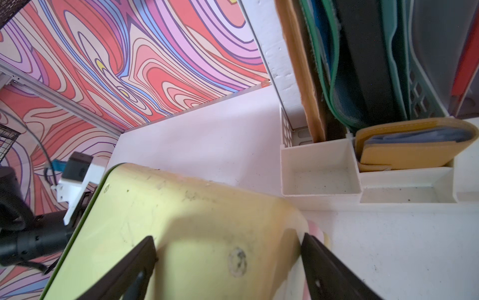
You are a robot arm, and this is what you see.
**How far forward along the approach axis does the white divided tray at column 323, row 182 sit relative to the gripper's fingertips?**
6.3 in

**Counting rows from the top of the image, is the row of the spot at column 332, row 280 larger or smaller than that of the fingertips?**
larger

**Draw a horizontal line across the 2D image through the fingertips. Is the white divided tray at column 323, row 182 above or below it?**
above

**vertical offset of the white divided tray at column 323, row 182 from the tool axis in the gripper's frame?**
down 3.1 in

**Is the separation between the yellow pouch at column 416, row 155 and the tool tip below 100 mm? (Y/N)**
N

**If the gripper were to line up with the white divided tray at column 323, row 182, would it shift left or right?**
right

